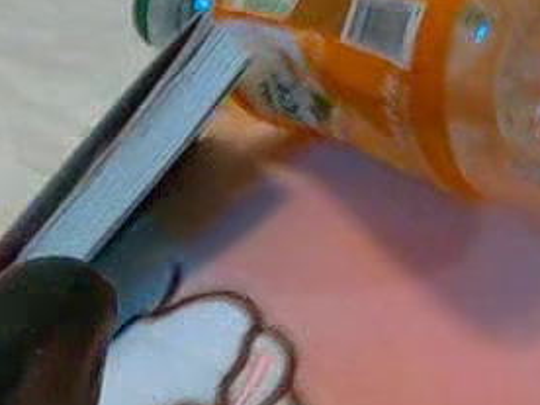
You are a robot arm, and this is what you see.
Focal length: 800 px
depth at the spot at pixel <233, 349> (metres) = 0.168
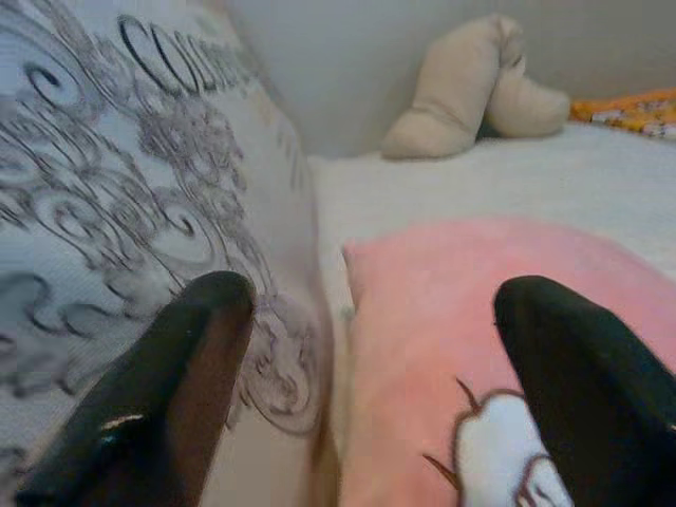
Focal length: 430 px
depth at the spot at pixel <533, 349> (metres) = 0.087
